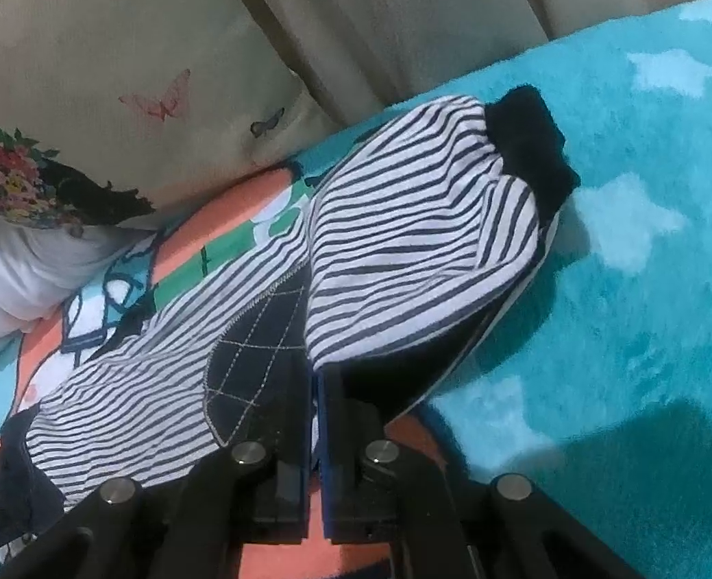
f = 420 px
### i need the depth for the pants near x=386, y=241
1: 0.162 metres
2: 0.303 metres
1

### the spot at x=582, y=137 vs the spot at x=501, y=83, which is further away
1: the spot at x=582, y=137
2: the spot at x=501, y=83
2

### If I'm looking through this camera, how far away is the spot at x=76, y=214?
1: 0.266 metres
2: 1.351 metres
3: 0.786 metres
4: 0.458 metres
1

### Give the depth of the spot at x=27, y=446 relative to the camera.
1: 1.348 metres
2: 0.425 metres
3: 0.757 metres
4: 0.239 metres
4

